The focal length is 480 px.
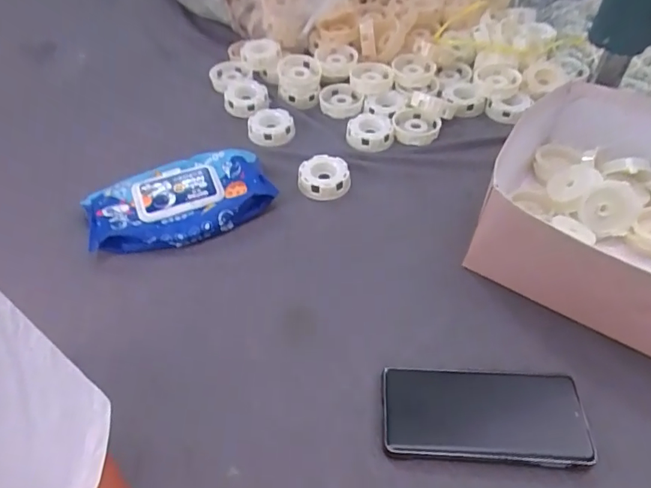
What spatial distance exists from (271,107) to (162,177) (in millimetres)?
193

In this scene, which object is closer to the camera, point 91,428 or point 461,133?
point 91,428

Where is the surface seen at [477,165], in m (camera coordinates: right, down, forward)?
(0.190, -0.099, 0.599)

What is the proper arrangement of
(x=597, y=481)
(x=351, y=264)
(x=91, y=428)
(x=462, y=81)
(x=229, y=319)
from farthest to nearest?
1. (x=462, y=81)
2. (x=351, y=264)
3. (x=229, y=319)
4. (x=597, y=481)
5. (x=91, y=428)

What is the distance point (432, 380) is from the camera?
0.401 meters

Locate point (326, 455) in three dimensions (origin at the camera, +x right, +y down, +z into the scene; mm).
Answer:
(1, 166, 372)

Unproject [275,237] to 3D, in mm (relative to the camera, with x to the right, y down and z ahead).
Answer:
(-55, -7, 523)

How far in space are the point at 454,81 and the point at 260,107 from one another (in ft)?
0.980

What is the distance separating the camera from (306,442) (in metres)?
0.380

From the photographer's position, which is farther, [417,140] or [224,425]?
[417,140]

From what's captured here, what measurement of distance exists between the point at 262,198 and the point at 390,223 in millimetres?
148

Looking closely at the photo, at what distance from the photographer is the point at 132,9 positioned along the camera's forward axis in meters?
0.768

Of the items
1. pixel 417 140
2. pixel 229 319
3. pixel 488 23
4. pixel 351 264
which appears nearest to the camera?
pixel 229 319

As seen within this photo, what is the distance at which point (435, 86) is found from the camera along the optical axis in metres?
0.701

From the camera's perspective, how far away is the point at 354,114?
2.160 feet

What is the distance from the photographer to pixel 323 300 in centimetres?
46.2

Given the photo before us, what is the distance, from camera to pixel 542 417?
37.6 centimetres

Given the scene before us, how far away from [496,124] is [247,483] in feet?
1.794

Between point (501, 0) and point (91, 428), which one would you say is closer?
point (91, 428)

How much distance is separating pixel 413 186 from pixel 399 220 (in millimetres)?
59

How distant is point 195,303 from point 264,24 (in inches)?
18.03

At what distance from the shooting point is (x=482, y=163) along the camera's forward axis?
1.974 ft

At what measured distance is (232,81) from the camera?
0.675 m
